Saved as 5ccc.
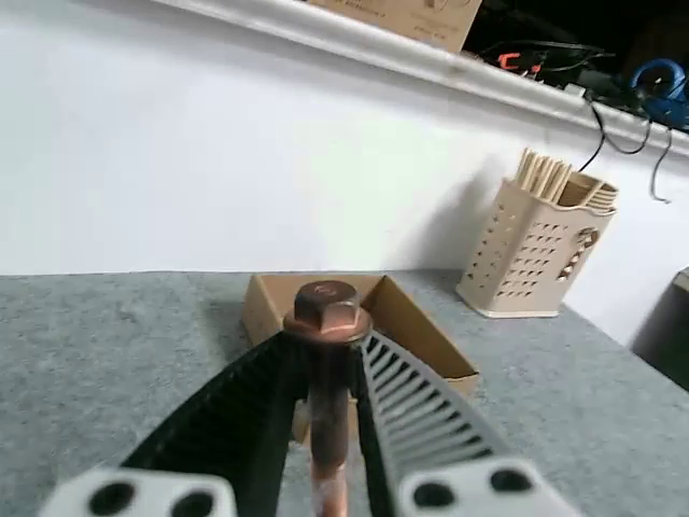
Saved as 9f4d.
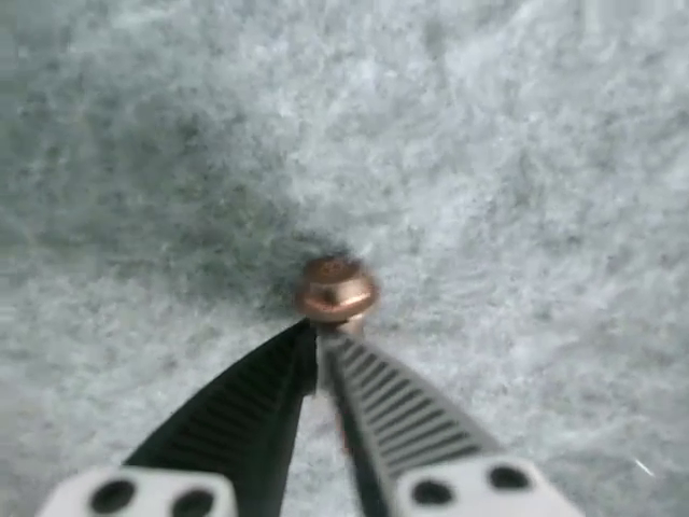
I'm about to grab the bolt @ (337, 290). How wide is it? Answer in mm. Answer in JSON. {"result_mm": 19}
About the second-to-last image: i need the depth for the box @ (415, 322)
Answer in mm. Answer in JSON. {"result_mm": 503}
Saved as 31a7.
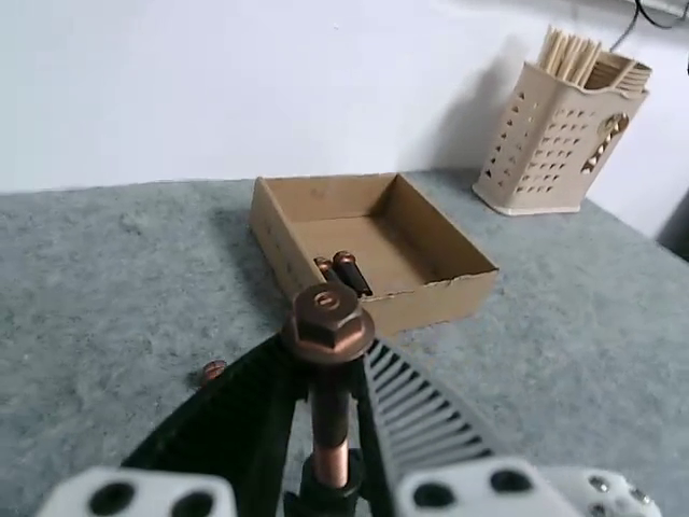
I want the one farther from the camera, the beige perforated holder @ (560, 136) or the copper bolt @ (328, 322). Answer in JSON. {"result": "beige perforated holder"}
